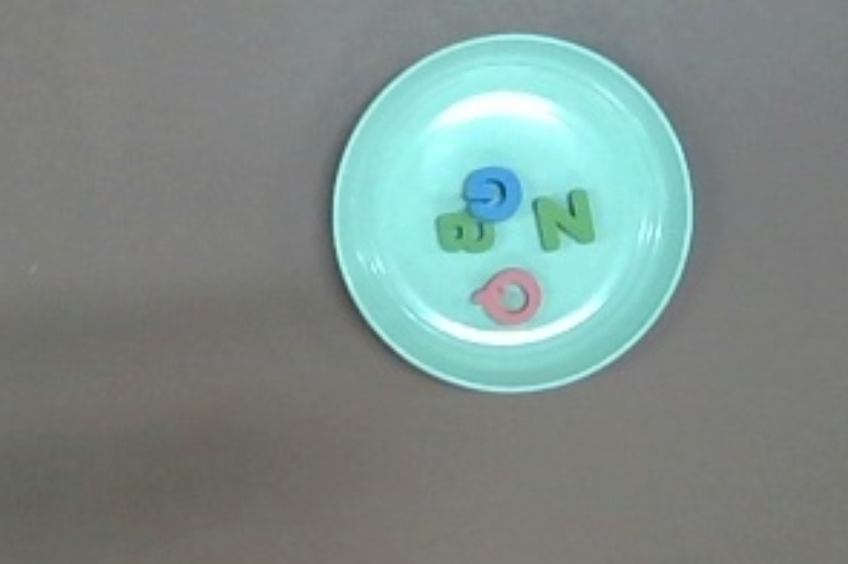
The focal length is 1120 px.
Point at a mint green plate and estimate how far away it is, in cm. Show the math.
Position in the image: (515, 179)
Edges: (334, 212), (691, 212)
Span in the image = 691 - 334 = 357 px
Physical span: about 19.7 cm
Distance from the camera = focal length * physical span / span in the image = 1120 * 19.7 / 357 = 61.8 cm
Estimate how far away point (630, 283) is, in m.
0.628
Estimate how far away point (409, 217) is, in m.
0.635
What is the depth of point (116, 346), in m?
0.651
